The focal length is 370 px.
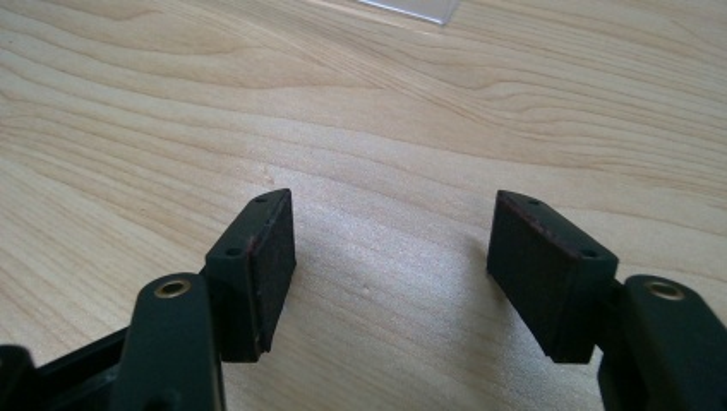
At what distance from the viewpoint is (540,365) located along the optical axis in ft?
0.32

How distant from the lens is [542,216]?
80 millimetres

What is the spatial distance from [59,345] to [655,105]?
211mm

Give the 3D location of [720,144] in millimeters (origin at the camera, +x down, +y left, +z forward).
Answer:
(-22, -127, 132)

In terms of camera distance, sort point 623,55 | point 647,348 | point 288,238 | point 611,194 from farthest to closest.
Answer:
point 623,55
point 611,194
point 288,238
point 647,348

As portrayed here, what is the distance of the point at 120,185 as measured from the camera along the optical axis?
0.12 m

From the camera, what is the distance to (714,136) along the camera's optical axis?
13.4 cm

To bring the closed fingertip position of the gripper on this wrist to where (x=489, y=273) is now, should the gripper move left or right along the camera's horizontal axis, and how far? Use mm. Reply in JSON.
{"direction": "right", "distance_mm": 28}

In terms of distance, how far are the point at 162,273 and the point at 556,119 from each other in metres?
0.14

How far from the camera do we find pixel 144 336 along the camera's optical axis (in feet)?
0.17

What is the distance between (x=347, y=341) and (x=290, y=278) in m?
0.02

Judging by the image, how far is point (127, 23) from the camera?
160mm

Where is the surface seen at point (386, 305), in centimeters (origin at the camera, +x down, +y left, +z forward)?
(2.8, -0.7, 10.5)

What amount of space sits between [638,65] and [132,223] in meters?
0.20

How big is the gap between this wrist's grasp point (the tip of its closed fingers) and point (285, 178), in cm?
4.0

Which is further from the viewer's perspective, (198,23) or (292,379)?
(198,23)

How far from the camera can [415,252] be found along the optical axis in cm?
11.2

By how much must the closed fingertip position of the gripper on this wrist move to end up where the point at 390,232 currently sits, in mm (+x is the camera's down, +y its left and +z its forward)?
(2, 0, 3)

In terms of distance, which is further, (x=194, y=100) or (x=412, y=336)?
(x=194, y=100)

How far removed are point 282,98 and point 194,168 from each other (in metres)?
0.04

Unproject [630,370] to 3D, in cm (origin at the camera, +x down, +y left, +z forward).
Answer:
(2.7, -4.4, 6.1)

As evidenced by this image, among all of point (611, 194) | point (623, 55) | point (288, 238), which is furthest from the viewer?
point (623, 55)

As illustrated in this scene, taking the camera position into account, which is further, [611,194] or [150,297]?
[611,194]

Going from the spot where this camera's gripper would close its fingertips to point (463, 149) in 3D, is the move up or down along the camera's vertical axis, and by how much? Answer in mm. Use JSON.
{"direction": "up", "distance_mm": 26}

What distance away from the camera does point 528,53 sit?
152 mm

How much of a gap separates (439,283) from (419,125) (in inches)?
2.28

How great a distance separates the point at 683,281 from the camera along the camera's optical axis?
0.11 m
